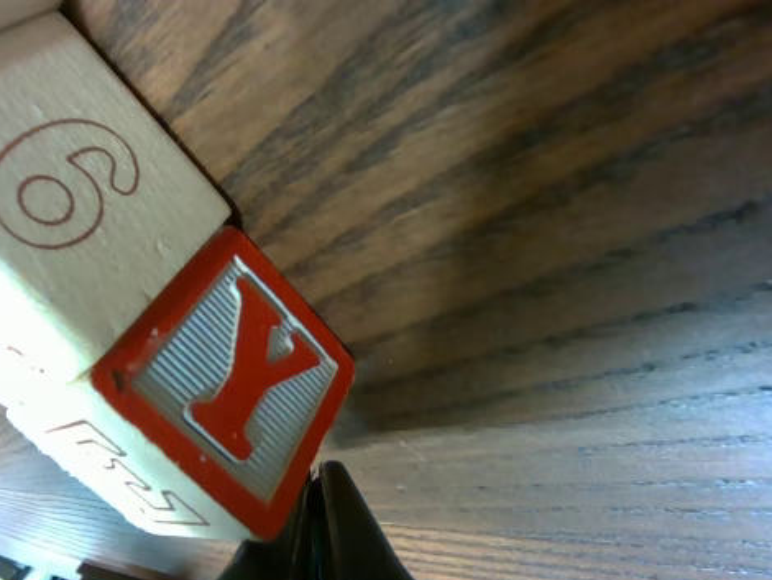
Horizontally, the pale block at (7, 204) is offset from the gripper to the left.
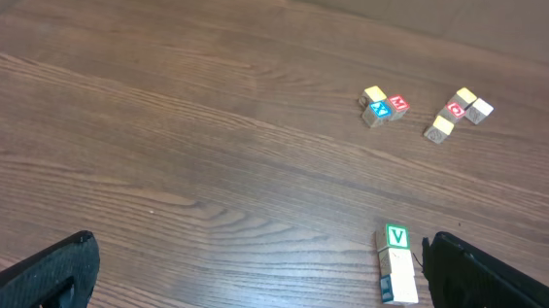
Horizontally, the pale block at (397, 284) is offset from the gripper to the right.
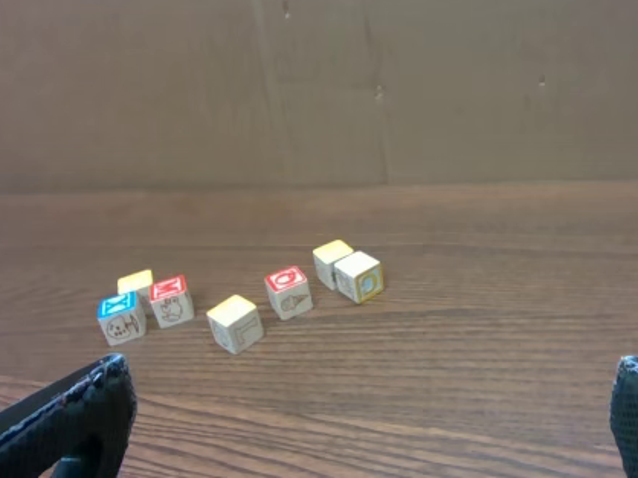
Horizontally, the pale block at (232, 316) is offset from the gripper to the left.
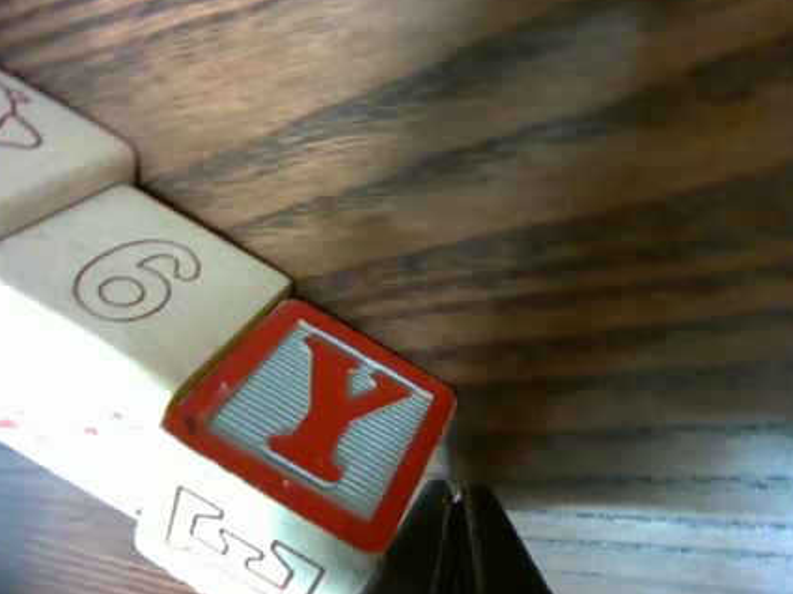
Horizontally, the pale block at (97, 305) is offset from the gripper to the left.
